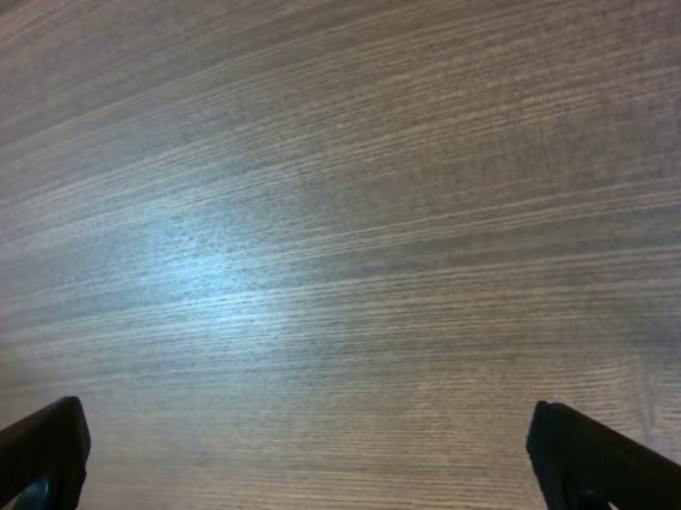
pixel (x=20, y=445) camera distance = 7.0 cm
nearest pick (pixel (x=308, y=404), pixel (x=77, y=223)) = Pixel (x=308, y=404)
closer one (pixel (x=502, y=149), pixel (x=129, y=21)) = Pixel (x=502, y=149)
